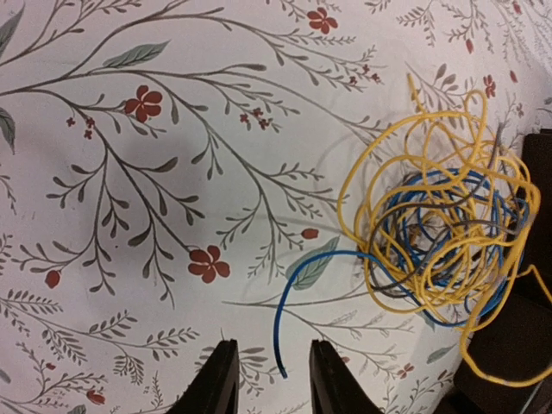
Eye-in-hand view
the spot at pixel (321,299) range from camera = 14.6 centimeters
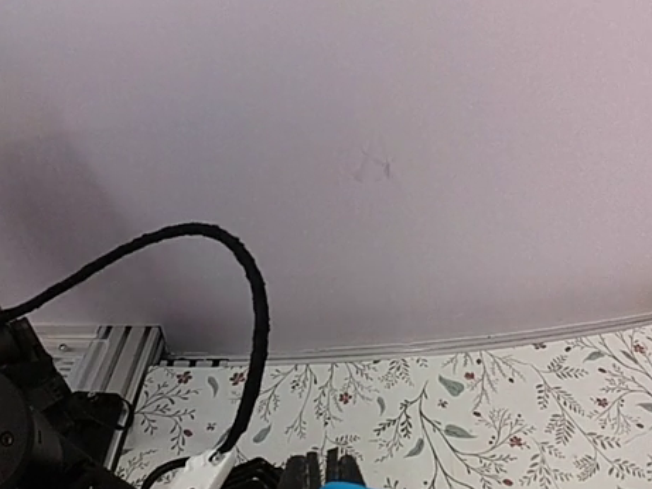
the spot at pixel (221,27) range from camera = 40.3 centimeters
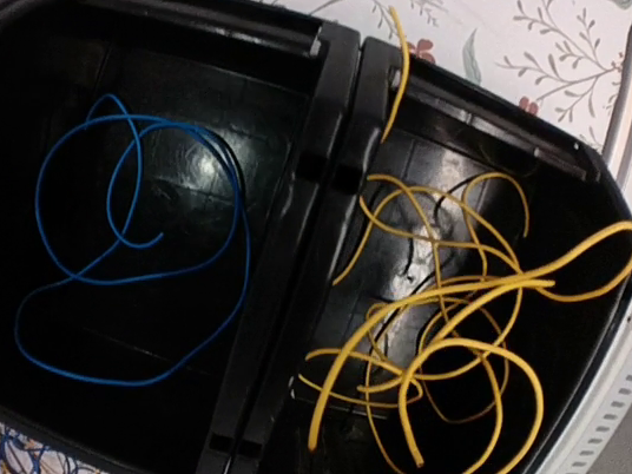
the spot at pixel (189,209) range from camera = 17.4 centimeters
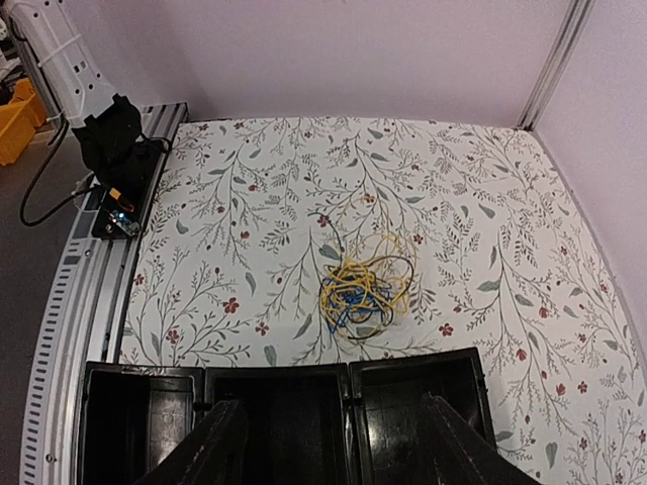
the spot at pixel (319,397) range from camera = 32.2 centimeters
